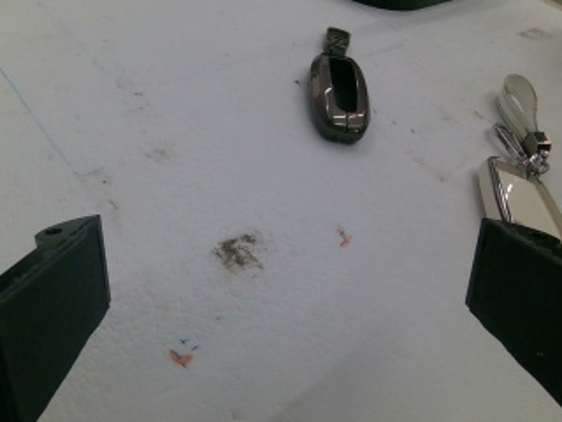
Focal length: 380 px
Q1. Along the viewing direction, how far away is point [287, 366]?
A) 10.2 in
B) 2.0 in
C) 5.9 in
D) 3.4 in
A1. C)

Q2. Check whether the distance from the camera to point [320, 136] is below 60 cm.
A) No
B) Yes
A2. B)

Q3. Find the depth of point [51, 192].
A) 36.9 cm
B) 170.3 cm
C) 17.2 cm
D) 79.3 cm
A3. C)

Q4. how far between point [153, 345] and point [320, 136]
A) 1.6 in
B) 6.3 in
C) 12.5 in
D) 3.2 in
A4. B)

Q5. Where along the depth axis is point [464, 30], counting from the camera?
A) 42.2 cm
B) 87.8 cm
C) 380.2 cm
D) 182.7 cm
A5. A)

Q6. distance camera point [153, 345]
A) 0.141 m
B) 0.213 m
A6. A)

